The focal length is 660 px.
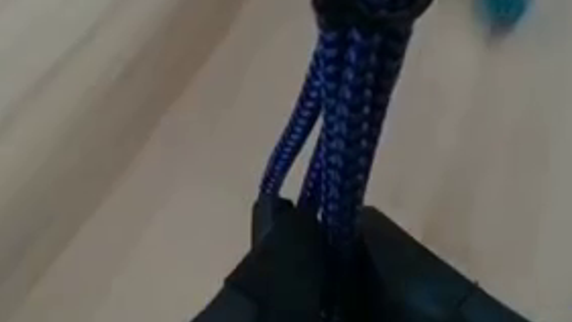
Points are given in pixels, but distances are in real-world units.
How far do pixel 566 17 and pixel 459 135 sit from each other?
4.76 inches

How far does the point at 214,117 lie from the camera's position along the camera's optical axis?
0.27 m

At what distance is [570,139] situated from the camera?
30.2 centimetres

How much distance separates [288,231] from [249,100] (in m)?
0.19

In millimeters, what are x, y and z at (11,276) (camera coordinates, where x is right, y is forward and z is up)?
(-91, 217, -38)

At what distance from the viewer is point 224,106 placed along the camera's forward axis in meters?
0.28

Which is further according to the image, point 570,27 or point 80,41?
point 570,27

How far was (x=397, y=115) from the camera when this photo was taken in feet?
0.95

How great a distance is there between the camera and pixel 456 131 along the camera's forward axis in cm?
29.1

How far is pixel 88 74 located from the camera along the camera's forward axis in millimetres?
273

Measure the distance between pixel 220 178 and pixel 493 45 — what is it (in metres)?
0.16

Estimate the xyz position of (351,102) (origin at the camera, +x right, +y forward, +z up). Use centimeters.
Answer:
(0.8, 8.0, 0.7)

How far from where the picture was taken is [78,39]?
283 mm

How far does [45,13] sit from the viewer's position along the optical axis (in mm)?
288

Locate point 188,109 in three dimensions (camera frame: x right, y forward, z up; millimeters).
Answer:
(-40, 272, 22)

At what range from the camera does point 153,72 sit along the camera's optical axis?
0.917 ft

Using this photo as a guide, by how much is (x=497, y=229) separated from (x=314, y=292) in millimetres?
206

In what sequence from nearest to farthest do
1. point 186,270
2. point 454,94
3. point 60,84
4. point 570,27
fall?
point 186,270
point 60,84
point 454,94
point 570,27

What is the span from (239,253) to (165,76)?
0.09 meters

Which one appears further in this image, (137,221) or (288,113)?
(288,113)

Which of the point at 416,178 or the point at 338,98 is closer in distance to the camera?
the point at 338,98

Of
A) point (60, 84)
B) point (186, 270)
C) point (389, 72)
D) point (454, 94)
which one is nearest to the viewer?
point (389, 72)

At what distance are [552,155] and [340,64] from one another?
0.799 feet
